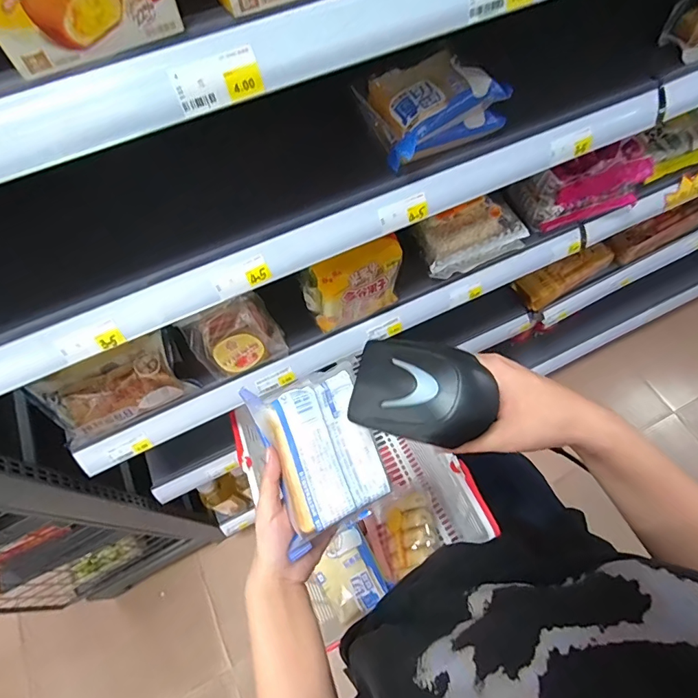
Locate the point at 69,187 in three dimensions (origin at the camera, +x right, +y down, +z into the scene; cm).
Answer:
(-29.6, -17.1, 47.8)

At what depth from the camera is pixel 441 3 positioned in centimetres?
34.8

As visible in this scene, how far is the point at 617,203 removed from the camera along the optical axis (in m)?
0.77

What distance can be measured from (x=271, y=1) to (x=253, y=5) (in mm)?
12

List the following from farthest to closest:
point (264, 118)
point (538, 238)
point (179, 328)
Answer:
point (538, 238)
point (179, 328)
point (264, 118)

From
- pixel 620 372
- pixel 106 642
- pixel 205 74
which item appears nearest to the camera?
pixel 205 74

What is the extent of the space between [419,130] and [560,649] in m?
0.44

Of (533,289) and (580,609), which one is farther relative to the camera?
(533,289)

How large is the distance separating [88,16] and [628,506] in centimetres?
48.9

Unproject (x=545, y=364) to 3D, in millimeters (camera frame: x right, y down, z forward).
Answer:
(728, 57, 1674)

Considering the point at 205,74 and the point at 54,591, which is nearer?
the point at 205,74

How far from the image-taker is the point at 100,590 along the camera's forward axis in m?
1.21

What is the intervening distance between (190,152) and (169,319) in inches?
7.61

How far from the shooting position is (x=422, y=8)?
1.150ft

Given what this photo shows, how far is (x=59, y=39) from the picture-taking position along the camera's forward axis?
27.5cm

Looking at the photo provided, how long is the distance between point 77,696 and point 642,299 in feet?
6.87

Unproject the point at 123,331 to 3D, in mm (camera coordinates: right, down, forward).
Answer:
(-233, -18, 465)

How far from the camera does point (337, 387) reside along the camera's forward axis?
389 millimetres

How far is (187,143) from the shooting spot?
50.3cm

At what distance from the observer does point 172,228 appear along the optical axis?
0.53 m

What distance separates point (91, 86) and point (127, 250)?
24.6 cm

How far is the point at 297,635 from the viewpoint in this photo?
0.36 metres

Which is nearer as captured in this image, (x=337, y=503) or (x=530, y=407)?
(x=530, y=407)
